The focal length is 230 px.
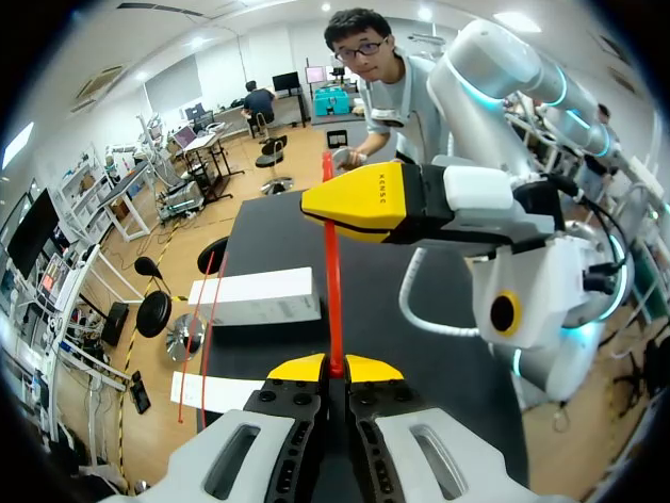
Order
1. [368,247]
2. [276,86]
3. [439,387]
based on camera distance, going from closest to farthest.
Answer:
[439,387]
[368,247]
[276,86]

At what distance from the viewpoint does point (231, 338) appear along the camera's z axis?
45.7cm

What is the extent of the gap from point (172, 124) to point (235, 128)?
6.307 ft

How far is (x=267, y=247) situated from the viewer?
2.114ft

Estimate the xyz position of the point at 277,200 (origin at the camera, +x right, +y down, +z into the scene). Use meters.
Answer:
(-0.214, -0.189, 0.809)

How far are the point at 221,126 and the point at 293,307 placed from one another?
2533 mm

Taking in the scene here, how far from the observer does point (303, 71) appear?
3.44m

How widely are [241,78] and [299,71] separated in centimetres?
126.6

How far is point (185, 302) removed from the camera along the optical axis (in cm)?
147.9

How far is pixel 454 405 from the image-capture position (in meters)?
0.31

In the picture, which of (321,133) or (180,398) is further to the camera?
(321,133)

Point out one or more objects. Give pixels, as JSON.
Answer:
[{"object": "red tape", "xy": [331, 284]}]

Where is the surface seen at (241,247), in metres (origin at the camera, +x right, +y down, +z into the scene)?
(-0.290, -0.013, 0.659)

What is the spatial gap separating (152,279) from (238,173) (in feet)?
6.02

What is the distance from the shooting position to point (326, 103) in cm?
157.4

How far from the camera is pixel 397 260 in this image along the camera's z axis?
565 millimetres

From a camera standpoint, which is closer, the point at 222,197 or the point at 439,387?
the point at 439,387

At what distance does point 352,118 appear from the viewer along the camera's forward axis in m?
1.52
